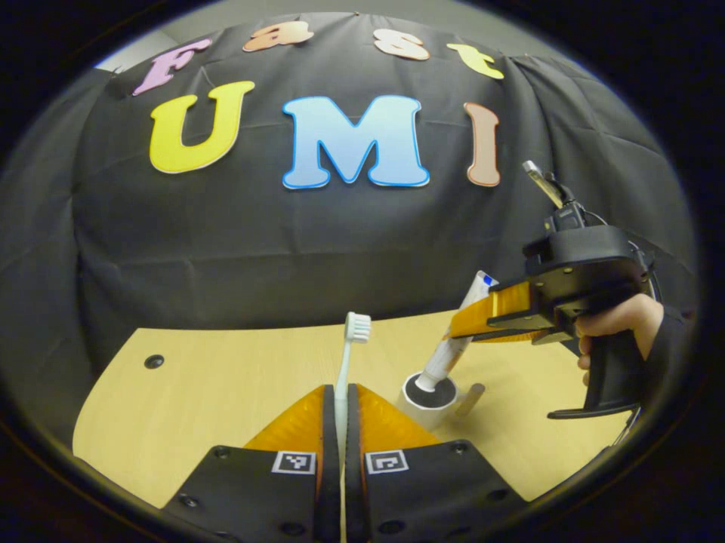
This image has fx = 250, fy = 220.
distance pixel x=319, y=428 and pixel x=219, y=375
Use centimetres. 47.8 cm
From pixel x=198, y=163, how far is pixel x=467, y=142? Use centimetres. 81.9 cm
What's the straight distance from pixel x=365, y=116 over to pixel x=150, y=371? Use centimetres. 95.6 cm
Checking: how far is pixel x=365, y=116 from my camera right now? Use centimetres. 54.7 cm
